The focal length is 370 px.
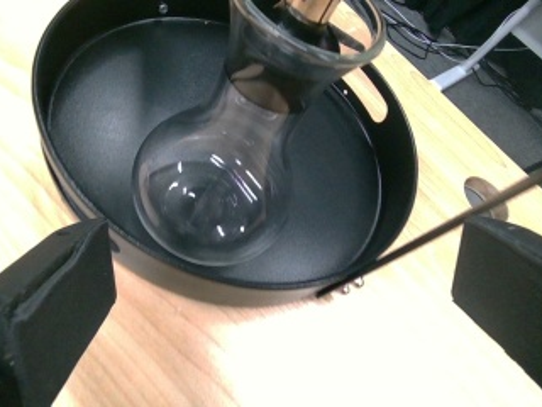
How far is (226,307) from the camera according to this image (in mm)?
206

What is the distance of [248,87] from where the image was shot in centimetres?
12.7

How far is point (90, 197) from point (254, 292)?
10.7 cm

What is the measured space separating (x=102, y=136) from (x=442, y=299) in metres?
0.26

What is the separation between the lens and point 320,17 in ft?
0.37

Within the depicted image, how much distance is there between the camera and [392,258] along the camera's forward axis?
0.612 feet

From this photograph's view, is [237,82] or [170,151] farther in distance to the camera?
[170,151]

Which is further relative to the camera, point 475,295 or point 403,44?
point 403,44

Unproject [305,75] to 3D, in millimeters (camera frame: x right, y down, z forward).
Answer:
(10, -39, 113)

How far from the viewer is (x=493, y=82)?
1.81 m

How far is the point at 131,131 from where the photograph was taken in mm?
233

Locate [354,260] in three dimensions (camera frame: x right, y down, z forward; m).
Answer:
(0.056, 0.038, 0.250)

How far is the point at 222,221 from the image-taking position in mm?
196

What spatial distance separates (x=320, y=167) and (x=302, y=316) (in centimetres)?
11.4

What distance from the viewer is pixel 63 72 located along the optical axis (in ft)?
0.75

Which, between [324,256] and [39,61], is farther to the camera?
[324,256]

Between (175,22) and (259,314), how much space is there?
238 mm
